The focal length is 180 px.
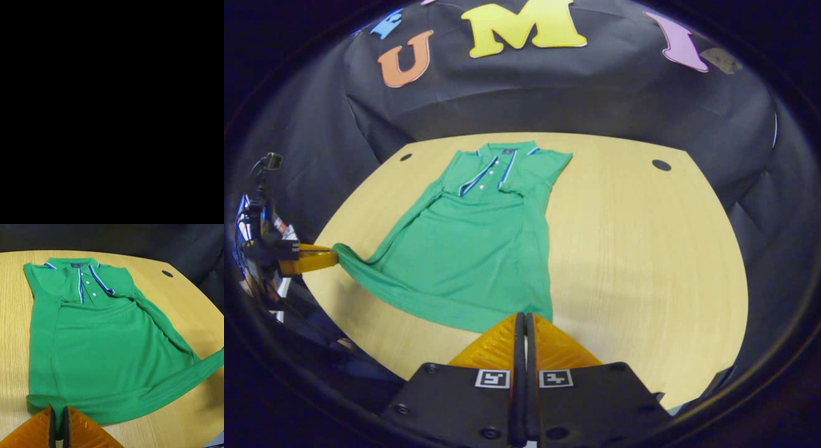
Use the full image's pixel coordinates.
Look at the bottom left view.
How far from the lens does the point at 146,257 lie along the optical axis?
0.721 metres

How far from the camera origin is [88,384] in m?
0.240

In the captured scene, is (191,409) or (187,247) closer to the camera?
(191,409)

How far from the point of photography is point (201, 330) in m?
0.450

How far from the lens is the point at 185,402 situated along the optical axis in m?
0.276

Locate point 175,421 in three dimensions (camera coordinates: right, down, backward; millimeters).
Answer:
(118, 155, -245)

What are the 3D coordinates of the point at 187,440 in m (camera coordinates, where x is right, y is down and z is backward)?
(0.149, 0.195, -0.230)

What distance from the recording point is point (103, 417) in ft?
0.689

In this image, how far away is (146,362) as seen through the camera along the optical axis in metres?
0.302

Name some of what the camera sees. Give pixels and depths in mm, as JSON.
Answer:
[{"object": "green shirt", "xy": [96, 354], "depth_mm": 280}]

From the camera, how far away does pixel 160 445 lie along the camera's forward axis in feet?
0.691

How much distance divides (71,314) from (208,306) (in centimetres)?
54.6

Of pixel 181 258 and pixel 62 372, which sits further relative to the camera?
pixel 181 258

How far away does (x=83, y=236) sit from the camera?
0.532 meters

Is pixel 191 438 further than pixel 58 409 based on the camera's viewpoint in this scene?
Yes

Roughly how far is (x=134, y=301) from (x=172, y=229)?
54.0 centimetres

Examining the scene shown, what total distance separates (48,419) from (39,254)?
57.0 cm

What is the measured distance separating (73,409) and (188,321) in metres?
0.419
